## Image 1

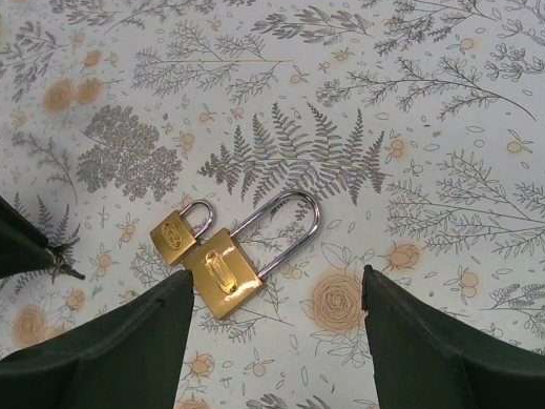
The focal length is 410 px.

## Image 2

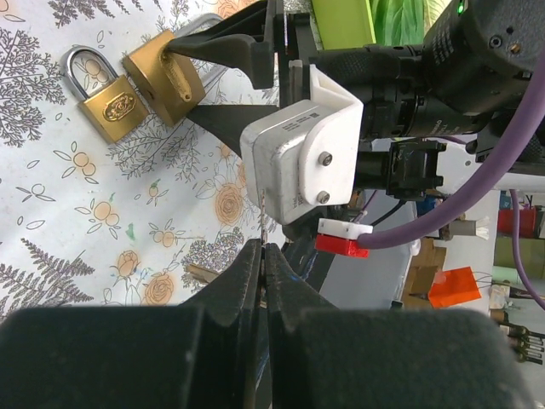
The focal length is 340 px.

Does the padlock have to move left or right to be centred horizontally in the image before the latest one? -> right
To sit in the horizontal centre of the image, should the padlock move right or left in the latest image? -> right
